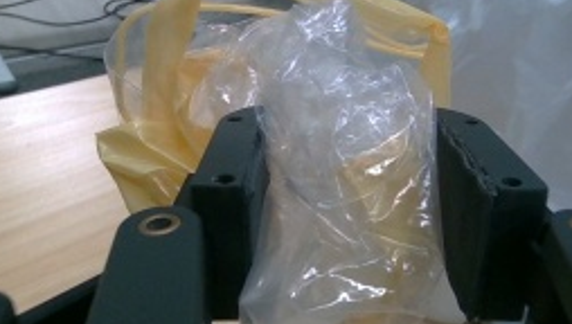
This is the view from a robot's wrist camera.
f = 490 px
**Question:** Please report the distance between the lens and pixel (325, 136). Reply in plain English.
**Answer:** From the lens, pixel (325, 136) is about 10.4 cm away.

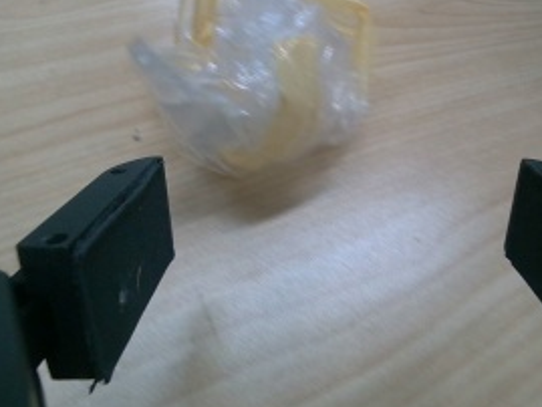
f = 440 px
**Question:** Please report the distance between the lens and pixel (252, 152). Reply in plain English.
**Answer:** From the lens, pixel (252, 152) is about 13.7 cm away.

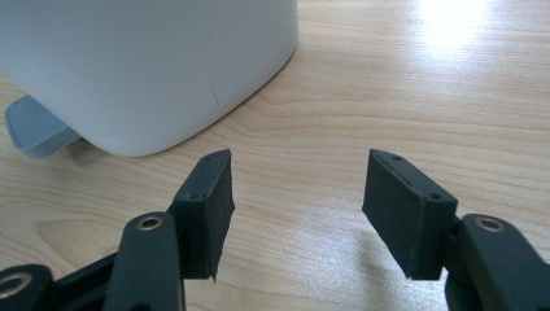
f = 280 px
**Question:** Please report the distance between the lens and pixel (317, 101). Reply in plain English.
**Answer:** From the lens, pixel (317, 101) is about 18.3 cm away.

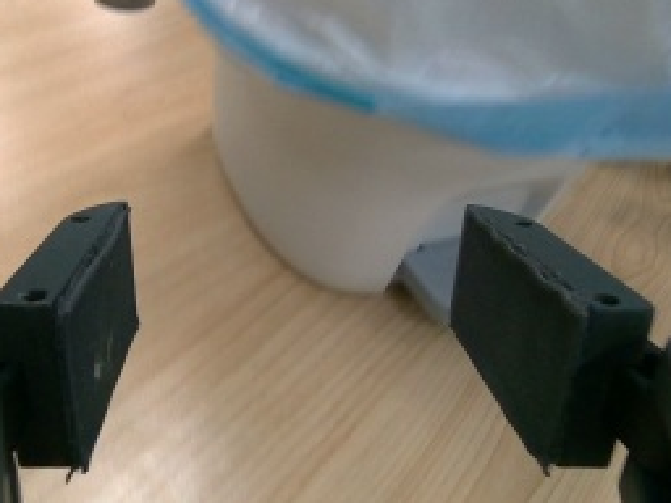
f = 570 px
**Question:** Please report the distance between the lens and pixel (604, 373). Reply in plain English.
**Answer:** From the lens, pixel (604, 373) is about 8.1 cm away.

